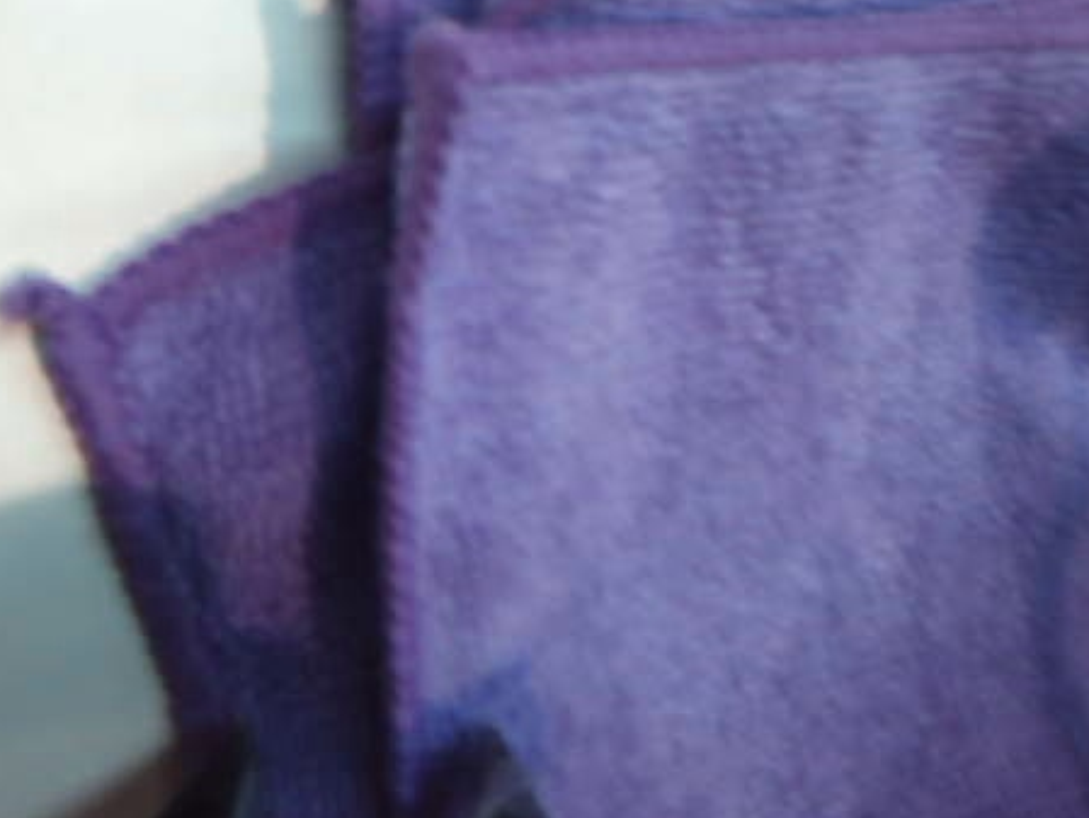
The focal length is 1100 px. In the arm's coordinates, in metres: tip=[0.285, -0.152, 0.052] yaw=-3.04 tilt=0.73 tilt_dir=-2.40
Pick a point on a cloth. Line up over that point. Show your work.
Cloth: pixel (745, 425)
Where the gripper would land: (284, 701)
Gap right in the picture ≈ 0.061 m
Gap up in the picture ≈ 0.023 m
Picture right, in the arm's axes = (cos(yaw), sin(yaw)) = (cos(-3.04), sin(-3.04)) = (-0.995, -0.101)
Picture up, in the arm's axes = (-sin(yaw), cos(yaw)) = (0.101, -0.995)
Move = gap right · picture right + gap up · picture up = 0.061 · (-0.995, -0.101) + 0.023 · (0.101, -0.995) = (-0.058, -0.029) m
Goal = tip + move = (0.285, -0.152) + (-0.058, -0.029) = (0.227, -0.181) m
Distance to move = √((-0.058)² + (-0.029)²) = 0.065 m
Already lined up (within 0.02 m)? 0.065 ≥ 0.02, so no
